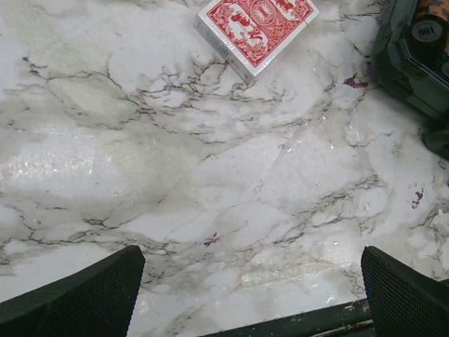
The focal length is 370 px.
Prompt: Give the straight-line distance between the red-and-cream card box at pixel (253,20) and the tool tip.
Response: Measured from the fingertips, the red-and-cream card box at pixel (253,20) is 22.5 cm away.

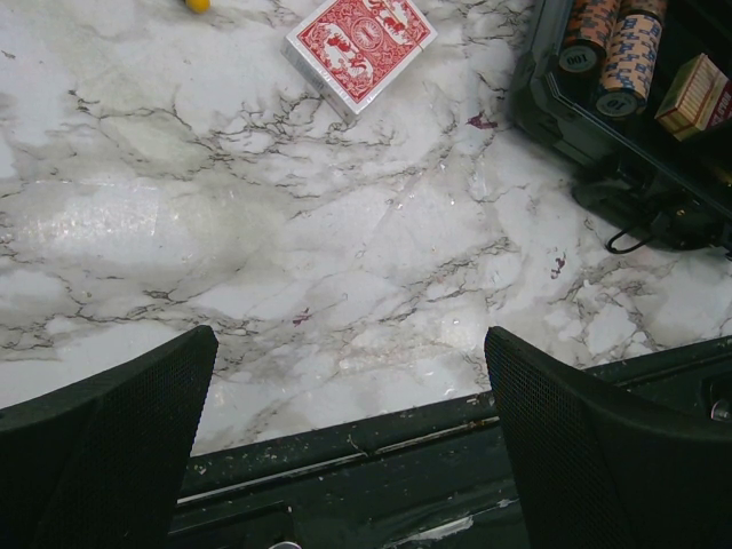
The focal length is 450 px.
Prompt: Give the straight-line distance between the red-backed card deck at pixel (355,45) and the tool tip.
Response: Measured from the fingertips, the red-backed card deck at pixel (355,45) is 22.2 cm away.

